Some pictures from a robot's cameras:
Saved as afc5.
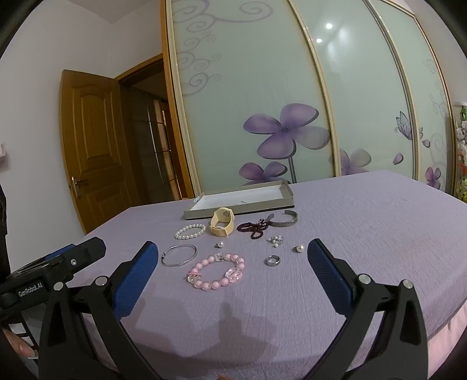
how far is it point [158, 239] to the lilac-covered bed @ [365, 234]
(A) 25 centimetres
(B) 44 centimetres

(B) 44 centimetres

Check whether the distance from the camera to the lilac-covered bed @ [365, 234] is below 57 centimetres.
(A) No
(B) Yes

(B) Yes

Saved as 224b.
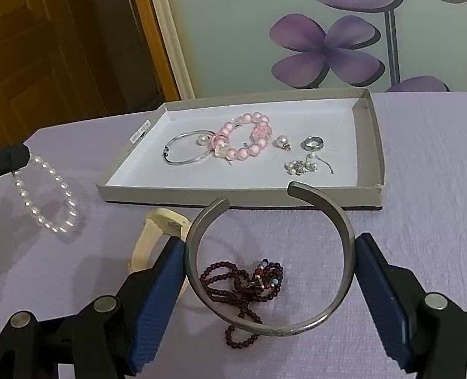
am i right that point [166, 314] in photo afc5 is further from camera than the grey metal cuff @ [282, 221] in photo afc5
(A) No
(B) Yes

(A) No

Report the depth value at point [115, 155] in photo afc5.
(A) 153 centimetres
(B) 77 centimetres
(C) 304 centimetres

(A) 153 centimetres

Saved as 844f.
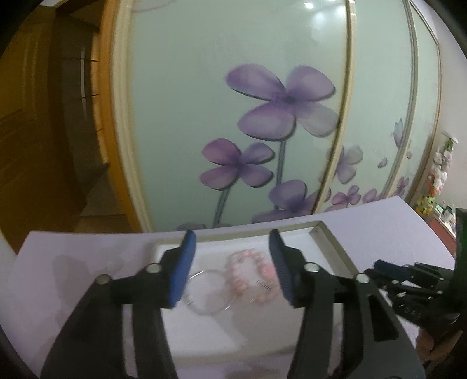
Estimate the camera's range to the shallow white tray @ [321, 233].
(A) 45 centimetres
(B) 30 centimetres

(B) 30 centimetres

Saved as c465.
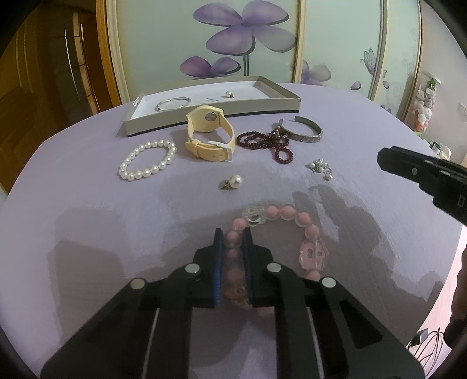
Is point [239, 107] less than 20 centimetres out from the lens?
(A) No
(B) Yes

(A) No

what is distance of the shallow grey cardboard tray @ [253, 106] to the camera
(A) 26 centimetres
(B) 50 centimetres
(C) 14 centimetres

(A) 26 centimetres

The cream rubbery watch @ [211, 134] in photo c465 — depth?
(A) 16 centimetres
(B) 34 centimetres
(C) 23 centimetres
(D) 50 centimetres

(C) 23 centimetres

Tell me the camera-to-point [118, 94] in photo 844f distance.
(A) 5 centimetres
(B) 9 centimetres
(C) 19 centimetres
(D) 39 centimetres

(D) 39 centimetres

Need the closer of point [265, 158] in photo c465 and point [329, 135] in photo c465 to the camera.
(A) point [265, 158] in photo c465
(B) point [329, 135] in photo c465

(A) point [265, 158] in photo c465

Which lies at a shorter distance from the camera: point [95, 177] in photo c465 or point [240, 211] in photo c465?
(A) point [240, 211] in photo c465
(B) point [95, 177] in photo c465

(A) point [240, 211] in photo c465

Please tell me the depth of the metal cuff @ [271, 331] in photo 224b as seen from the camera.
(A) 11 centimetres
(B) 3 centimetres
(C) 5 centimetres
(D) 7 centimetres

(A) 11 centimetres

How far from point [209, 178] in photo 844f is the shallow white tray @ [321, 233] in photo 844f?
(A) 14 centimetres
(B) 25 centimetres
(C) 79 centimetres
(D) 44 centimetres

(D) 44 centimetres

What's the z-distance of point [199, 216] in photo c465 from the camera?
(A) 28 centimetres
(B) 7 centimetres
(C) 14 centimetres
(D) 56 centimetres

(C) 14 centimetres

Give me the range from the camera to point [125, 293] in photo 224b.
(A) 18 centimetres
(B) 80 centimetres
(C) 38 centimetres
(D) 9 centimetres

(D) 9 centimetres

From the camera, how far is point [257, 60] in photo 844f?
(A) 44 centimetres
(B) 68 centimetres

(A) 44 centimetres

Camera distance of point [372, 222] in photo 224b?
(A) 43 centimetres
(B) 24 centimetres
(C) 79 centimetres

(B) 24 centimetres

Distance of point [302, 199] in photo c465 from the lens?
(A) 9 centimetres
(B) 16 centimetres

(B) 16 centimetres

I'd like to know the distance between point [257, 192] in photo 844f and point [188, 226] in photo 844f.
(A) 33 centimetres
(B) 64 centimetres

(A) 33 centimetres

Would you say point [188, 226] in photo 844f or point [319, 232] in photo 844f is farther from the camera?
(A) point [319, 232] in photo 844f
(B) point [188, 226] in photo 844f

(B) point [188, 226] in photo 844f

